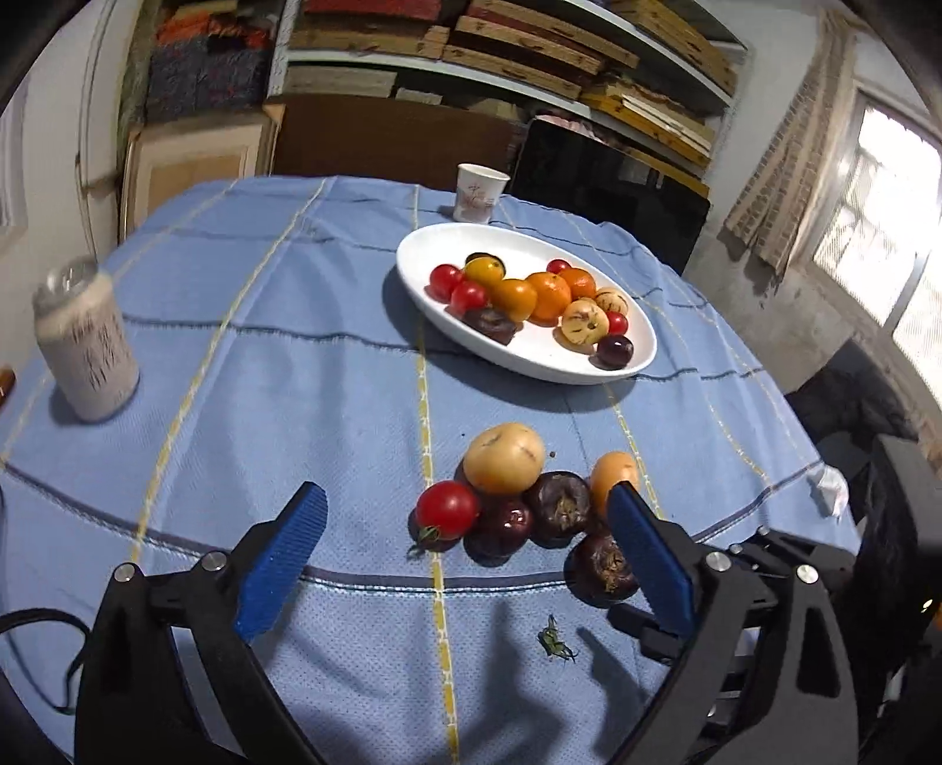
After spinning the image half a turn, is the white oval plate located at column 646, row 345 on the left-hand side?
yes
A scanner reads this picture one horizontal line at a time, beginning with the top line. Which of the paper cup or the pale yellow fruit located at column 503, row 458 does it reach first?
the paper cup
